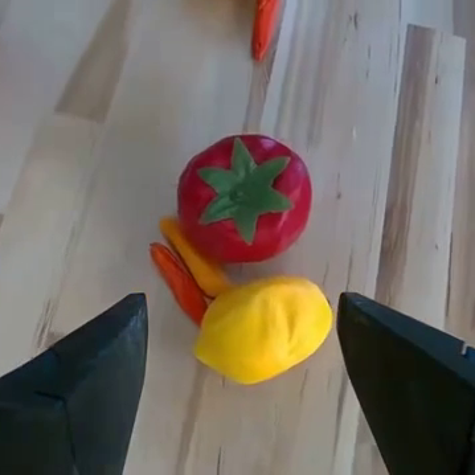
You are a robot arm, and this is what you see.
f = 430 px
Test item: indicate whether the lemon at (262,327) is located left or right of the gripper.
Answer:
Right, judging by the image.
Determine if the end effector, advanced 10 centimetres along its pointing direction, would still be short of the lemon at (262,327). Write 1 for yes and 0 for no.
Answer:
0
